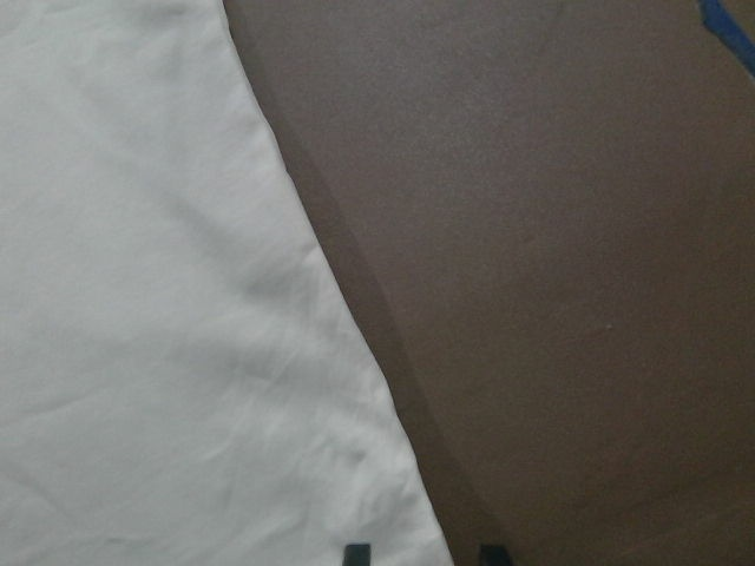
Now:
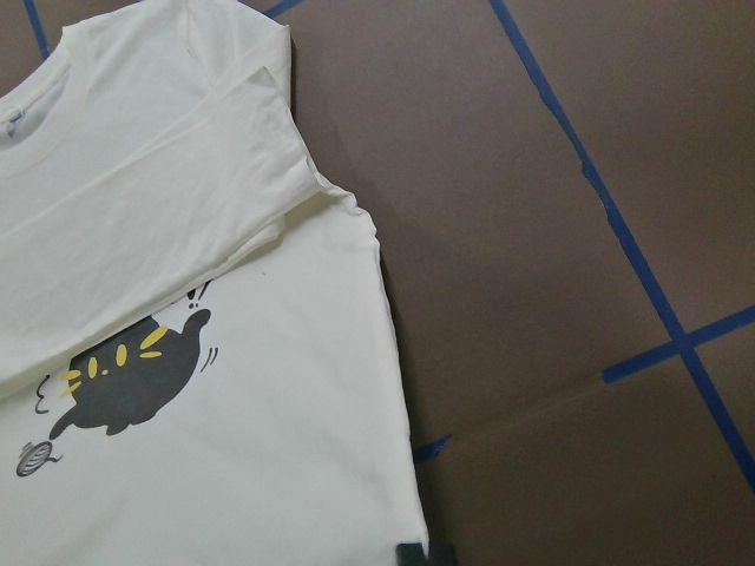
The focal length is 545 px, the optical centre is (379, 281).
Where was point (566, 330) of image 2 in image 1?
[690, 355]
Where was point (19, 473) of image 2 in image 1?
out of view
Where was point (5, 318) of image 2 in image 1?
out of view
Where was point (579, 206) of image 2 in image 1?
[698, 97]
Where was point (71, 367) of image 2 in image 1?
out of view
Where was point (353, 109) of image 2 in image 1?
out of view
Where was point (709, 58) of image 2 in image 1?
out of view
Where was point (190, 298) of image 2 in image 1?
out of view
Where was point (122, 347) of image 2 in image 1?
out of view
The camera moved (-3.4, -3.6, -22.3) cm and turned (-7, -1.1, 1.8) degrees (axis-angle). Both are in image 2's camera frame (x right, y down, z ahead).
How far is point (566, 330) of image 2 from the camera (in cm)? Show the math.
In image 1: (690, 355)
Lens distortion: small
With the camera's turn undone = (690, 355) rotated by (7, 1.1, -1.8) degrees = (703, 278)
Parallax in x = 703 - 566 = 137 px
Pixels from centre = 703 - 379 = 324 px
Depth = (focal length × move right - pixels from centre × move ahead) / parallax = (545 × (-3.4) - 324 × (-22.3)) / 137 = (-1853 - (-7225.2)) / 137 = 5372.2 / 137 = 39.2 cm
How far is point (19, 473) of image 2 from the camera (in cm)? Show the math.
In image 1: out of view, so can't triangulate
Depth ≈ 42.4 cm
